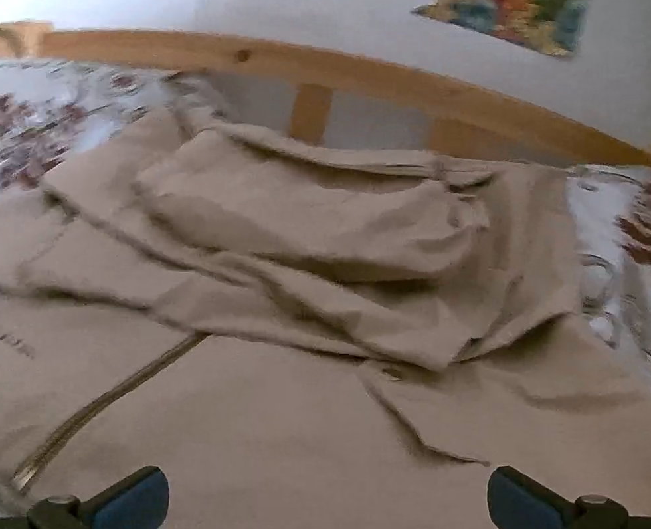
Question: which is nearer, the surface at [212, 496] or the surface at [335, 52]
Answer: The surface at [212, 496]

Question: which one is more distant the surface at [446, 73] or the surface at [10, 414]
Answer: The surface at [446, 73]

Question: For the log: distance between the surface at [551, 22] and the surface at [170, 39]? Use cm.
Answer: About 56.6 centimeters

